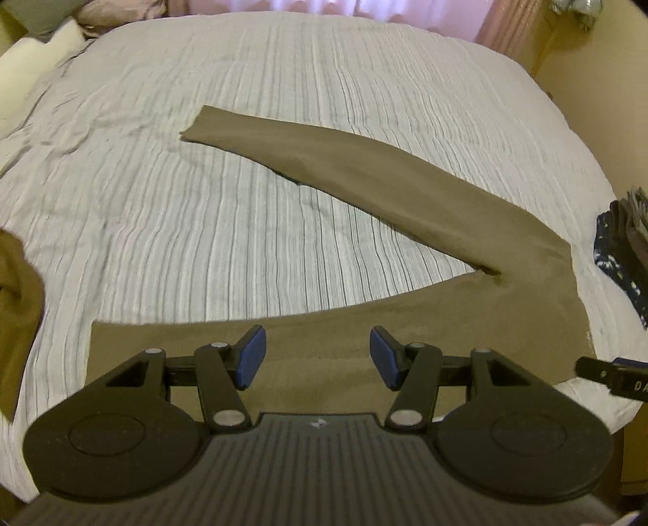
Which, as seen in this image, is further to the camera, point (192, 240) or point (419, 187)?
point (419, 187)

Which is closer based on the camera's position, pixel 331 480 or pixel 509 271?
pixel 331 480

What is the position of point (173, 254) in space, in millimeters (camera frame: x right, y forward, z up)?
(-201, 383, 5)

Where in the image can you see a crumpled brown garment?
[16, 308]

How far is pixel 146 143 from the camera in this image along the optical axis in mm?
477

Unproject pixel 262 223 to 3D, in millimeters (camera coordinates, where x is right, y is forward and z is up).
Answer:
(-83, 435, 51)

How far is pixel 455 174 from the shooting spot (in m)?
0.549

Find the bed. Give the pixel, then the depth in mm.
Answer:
(162, 227), 404 mm

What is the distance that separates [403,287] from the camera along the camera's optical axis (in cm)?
41.2

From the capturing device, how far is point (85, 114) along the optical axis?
476 millimetres

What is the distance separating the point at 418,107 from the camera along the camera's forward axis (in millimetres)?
641

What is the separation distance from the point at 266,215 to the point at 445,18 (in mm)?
1757

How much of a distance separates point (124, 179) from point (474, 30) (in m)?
1.983

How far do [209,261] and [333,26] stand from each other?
0.932m

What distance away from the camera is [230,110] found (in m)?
0.540

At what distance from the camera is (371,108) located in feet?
1.986

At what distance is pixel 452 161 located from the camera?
56.5cm

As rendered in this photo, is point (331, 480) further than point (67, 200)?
No

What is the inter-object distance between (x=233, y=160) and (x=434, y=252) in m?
0.364
